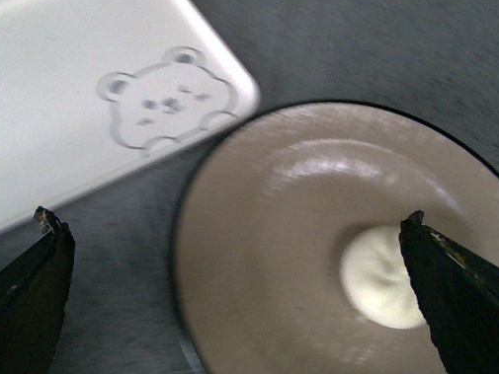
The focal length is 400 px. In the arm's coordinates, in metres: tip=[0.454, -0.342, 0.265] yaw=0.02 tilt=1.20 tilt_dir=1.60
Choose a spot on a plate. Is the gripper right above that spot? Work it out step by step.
Plate: at (311, 175)
Where the gripper would land: (213, 354)
Gap right in the picture ~ 0.072 m
Gap up in the picture ~ 0.118 m
Picture right, in the arm's axes = (cos(yaw), sin(yaw)) = (cos(0.02), sin(0.02)) = (1.000, 0.020)
Picture up, in the arm's axes = (-sin(yaw), cos(yaw)) = (-0.020, 1.000)
Move = gap right * picture right + gap up * picture up = 0.072 * (1.000, 0.020) + 0.118 * (-0.020, 1.000) = (0.070, 0.119) m
New position = tip + move = (0.454, -0.342) + (0.070, 0.119) = (0.524, -0.223) m
Length of the move = sqrt(0.070**2 + 0.119**2) = 0.138 m
Lined up (within 0.02 m)? 0.138 >= 0.02, so no
